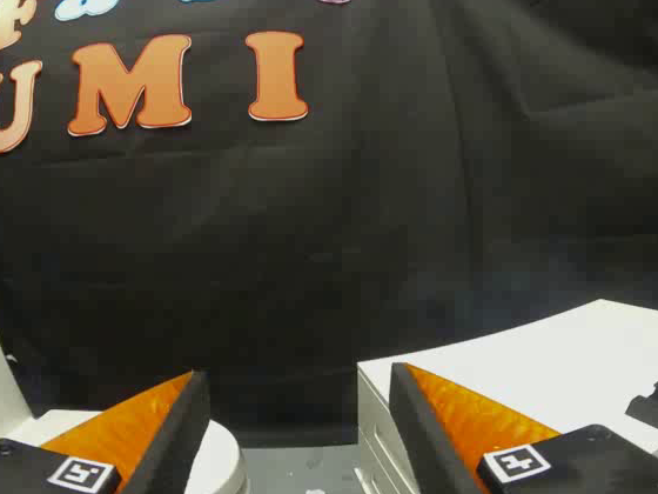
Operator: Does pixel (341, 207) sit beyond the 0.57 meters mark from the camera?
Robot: yes
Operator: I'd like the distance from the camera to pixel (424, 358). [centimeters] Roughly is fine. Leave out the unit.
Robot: 52
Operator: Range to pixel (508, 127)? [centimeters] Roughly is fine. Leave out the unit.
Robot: 103
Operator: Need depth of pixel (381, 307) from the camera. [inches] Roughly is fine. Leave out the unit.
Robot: 51
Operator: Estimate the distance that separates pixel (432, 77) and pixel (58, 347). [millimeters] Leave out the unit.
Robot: 1800
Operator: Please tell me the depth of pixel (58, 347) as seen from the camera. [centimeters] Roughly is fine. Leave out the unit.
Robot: 111
